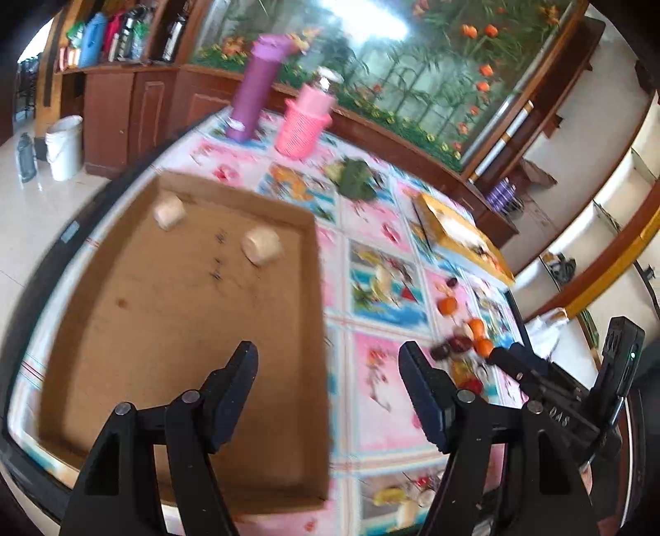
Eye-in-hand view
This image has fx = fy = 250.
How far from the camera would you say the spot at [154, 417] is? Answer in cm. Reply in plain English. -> The spot at [154, 417] is at a depth of 6.2 cm.
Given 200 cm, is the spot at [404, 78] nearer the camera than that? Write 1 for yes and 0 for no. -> 1
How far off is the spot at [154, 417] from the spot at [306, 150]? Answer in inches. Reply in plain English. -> distance from the spot at [306, 150] to the spot at [154, 417] is roughly 19.2 in
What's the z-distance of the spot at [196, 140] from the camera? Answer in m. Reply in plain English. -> From where the picture was taken, the spot at [196, 140] is about 0.358 m away.
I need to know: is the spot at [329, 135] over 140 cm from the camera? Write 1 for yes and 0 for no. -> 0
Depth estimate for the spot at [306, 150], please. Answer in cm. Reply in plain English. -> Relative to the camera, the spot at [306, 150] sits at a depth of 44.8 cm.
